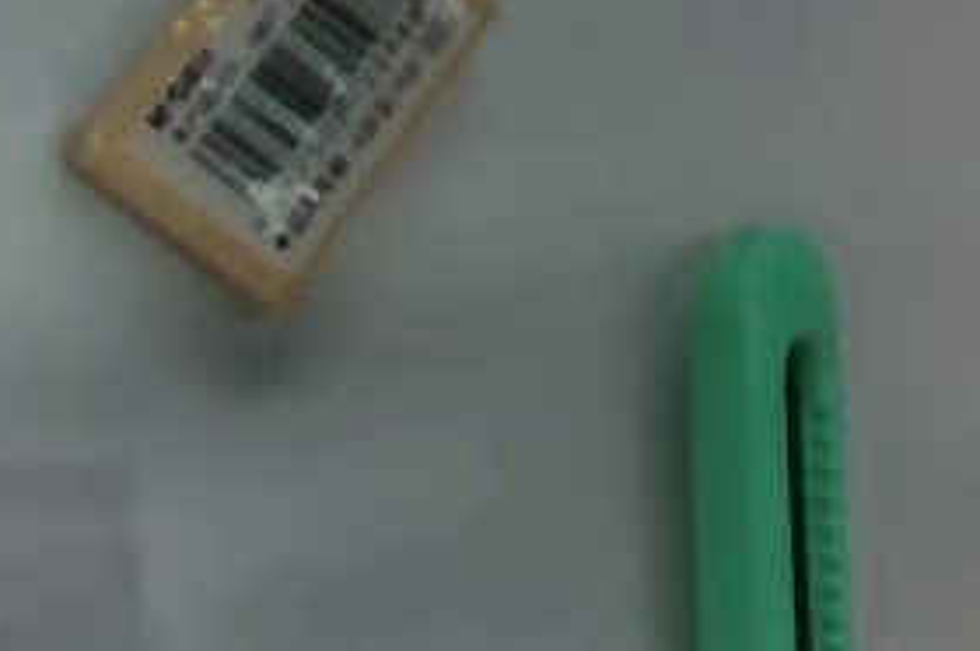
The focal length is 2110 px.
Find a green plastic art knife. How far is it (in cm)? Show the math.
Pixel: (768, 337)
Edges: (699, 619), (850, 612)
Span in the image = √((850 − 699)² + (619 − 612)²) = 151 px
True span ≈ 1.3 cm
Distance = focal length × true span ÷ span in the image = 2110 × 1.3 ÷ 151 = 18.2 cm
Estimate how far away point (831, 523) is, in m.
0.178
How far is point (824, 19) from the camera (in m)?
0.188
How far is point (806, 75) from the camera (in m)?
0.188
